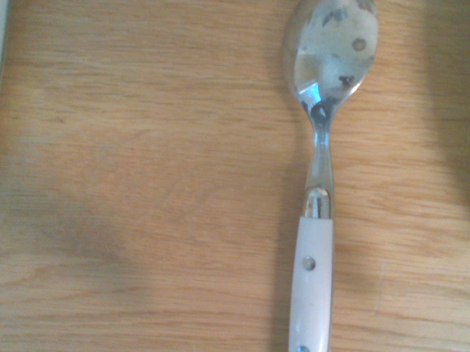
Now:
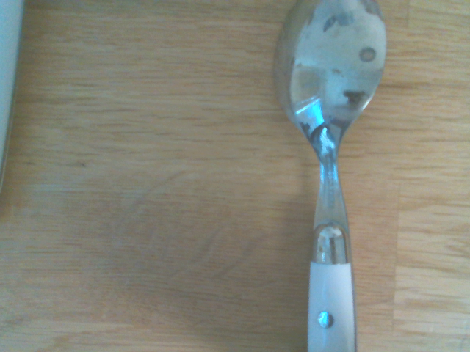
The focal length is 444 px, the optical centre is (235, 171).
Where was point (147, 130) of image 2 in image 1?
[118, 93]
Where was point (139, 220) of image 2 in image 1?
[109, 170]
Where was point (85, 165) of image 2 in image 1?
[63, 121]
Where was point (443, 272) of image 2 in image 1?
[369, 222]
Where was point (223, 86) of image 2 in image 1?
[184, 55]
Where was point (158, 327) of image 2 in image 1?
[124, 262]
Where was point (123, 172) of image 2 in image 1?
[96, 129]
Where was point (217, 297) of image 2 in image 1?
[174, 238]
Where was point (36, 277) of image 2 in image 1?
[20, 216]
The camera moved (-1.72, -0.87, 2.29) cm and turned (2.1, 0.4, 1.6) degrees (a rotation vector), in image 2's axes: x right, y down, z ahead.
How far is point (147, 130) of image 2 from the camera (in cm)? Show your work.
Same point in image 1: (118, 93)
Lens distortion: small
Without the rotation = (118, 93) rotated by (-2.1, -0.4, -1.6) degrees = (113, 113)
Disparity in x = 113 - 147 = -34 px
Pixels from centre = 113 - 235 = -122 px
Depth = (focal length * move right - pixels from centre * move ahead) / disparity = (444 * (-1.72) - (-122) * 2.29) / (-34) = (-763.68 - (-279.38)) / (-34) = -484.3 / (-34) = 14.2 cm
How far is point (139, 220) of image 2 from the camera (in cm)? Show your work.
Same point in image 1: (109, 170)
Lens distortion: small
Without the rotation = (109, 170) rotated by (-2.1, -0.4, -1.6) degrees = (106, 190)
Disparity in x = 106 - 139 = -33 px
Pixels from centre = 106 - 235 = -129 px
Depth = (focal length * move right - pixels from centre * move ahead) / disparity = (444 * (-1.72) - (-129) * 2.29) / (-33) = (-763.68 - (-295.41)) / (-33) = -468.27 / (-33) = 14.2 cm
